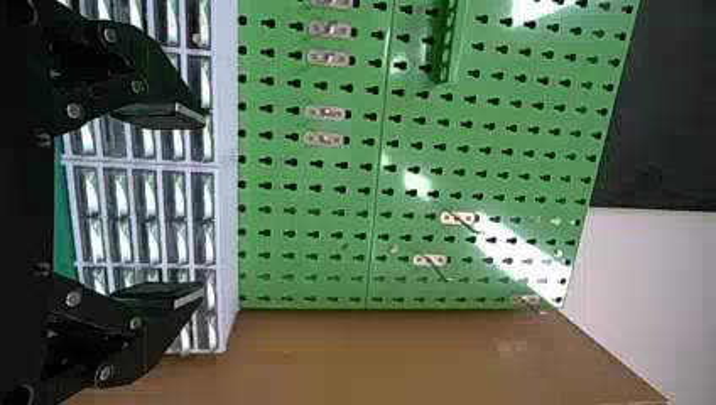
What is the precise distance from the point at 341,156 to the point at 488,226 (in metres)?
0.405

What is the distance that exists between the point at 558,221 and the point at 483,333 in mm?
339

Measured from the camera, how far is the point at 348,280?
89.8 centimetres

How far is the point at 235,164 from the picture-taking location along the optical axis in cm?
77.0

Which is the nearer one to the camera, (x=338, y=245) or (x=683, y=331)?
(x=338, y=245)

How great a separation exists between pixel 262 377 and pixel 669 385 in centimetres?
145.9

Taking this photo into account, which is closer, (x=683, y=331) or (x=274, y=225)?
(x=274, y=225)

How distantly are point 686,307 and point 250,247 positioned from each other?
1417 mm

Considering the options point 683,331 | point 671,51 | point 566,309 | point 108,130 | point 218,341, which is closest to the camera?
point 108,130

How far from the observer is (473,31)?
0.771 metres

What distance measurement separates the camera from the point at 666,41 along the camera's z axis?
916 mm

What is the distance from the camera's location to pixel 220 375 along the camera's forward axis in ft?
2.249

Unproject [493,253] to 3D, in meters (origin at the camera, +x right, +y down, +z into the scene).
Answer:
(0.341, 0.123, 0.926)

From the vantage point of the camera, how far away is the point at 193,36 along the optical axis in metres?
0.570

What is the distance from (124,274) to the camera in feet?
2.099

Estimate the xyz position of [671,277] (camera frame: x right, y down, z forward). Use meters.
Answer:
(1.010, 0.233, 1.168)

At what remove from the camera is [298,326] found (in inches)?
33.85

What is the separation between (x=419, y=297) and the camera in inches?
36.80

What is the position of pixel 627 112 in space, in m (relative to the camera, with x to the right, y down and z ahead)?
(0.712, -0.250, 0.960)

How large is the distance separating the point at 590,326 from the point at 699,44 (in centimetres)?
85.7

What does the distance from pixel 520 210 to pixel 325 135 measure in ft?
1.681

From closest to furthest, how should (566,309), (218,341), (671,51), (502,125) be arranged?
(218,341) < (502,125) < (671,51) < (566,309)

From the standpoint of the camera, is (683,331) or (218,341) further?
(683,331)
